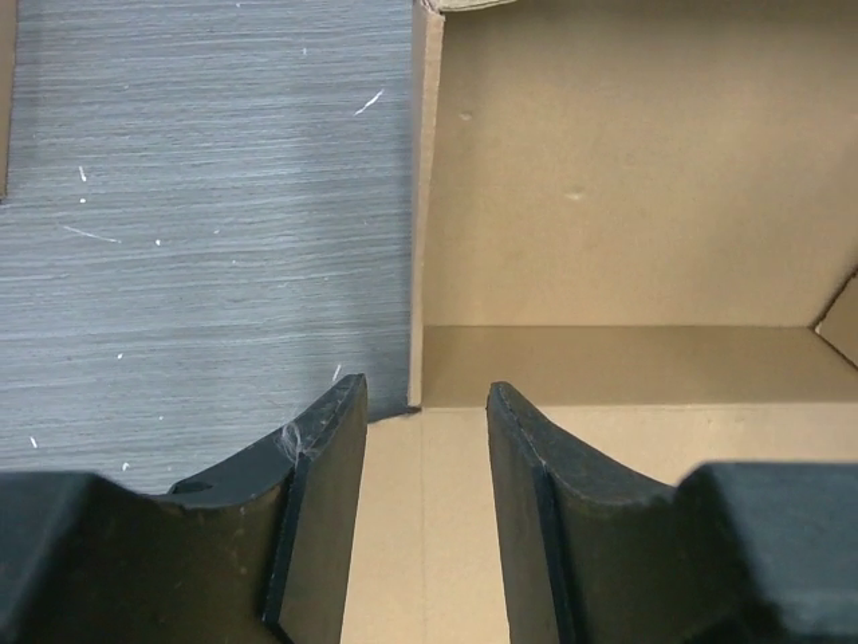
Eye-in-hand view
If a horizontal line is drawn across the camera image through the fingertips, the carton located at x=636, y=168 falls above it.
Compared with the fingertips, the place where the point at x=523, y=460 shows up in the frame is lower.
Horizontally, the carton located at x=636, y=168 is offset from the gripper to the right.
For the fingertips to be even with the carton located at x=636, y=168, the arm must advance 140 mm.
